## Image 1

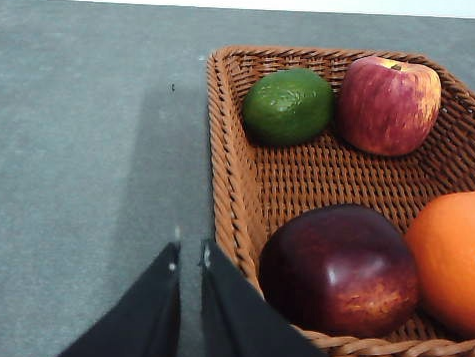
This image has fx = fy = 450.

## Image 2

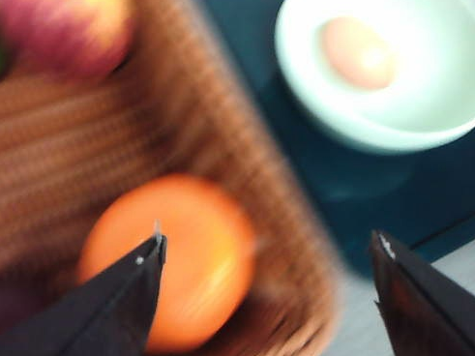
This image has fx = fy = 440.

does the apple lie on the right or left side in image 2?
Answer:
Left
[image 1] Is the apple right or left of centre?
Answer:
Right
